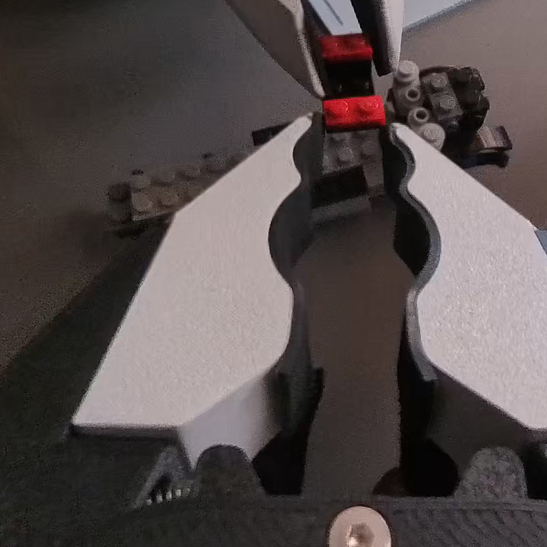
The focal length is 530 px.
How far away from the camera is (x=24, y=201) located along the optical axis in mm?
199

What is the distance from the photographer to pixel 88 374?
0.078 m

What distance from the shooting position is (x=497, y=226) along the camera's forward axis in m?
0.092

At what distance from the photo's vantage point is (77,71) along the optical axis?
21.2cm

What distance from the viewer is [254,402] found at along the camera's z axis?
0.073 meters

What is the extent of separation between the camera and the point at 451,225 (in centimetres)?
9.3
